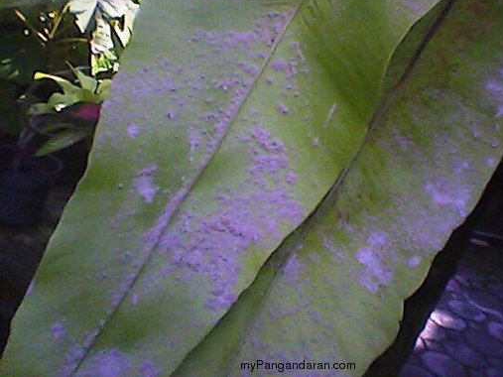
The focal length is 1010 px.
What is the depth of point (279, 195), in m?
1.214
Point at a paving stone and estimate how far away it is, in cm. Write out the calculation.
Position in the image: (464, 354)
Edges: (443, 344), (485, 364)
Size in the image = sqrt((485 - 443)^2 + (364 - 344)^2) = 47 px
Real size ≈ 12.0 cm
Distance from the camera = focal length * real size / size in the image = 1010 * 12.0 / 47 = 257.9 cm
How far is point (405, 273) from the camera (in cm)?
125.7
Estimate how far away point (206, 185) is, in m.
1.208
